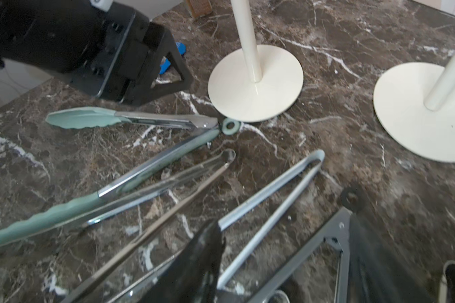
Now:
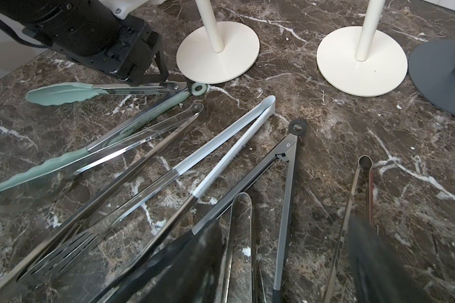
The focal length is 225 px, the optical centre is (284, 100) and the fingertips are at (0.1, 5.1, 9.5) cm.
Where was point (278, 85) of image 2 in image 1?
[325, 131]
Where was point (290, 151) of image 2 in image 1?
[344, 236]
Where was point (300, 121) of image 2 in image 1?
[355, 188]
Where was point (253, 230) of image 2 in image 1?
out of view
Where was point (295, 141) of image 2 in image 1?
[349, 218]
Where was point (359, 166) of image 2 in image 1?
[445, 280]
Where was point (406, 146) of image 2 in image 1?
out of view
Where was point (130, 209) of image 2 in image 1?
[144, 285]
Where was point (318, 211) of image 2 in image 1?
out of view
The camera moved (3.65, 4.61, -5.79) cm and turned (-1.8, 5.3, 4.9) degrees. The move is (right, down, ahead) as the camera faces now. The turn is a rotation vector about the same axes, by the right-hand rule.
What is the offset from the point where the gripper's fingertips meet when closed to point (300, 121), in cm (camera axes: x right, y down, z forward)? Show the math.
Same point in image 1: (355, 188)
Lens distortion: small
Corrected for the turn = (355, 188) rotated by (1.8, -5.3, -4.9) degrees = (339, 173)
Parallax in y = 173 − 121 = 52 px
Pixels from centre = 173 − 100 = 73 px
Depth = (focal length × move down − pixels from centre × move ahead) ÷ parallax = (225 × 4.61 − 73 × (-5.79)) ÷ 52 = (1037.25 − (-422.67)) ÷ 52 = 1459.92 ÷ 52 = 28.1 cm
Right of the camera ≈ 2.0 cm
Down from the camera ≈ 2.4 cm
Offset = (right, down, depth) − fingertips = (2.0, 2.4, 28.1) − (0.1, 5.1, 9.5) = (1.9, -2.7, 18.6) cm
Would closing now pinch that exact spot? no
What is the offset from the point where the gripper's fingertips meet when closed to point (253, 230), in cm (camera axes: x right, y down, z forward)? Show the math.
Same point in image 1: out of view, so can't triangulate
Depth ≈ 23.0 cm
Right of the camera ≈ -3.2 cm
Down from the camera ≈ 12.4 cm
Offset = (right, down, depth) − fingertips = (-3.2, 12.4, 23.0) − (0.1, 5.1, 9.5) = (-3.3, 7.3, 13.5) cm
Would closing now pinch that exact spot? no
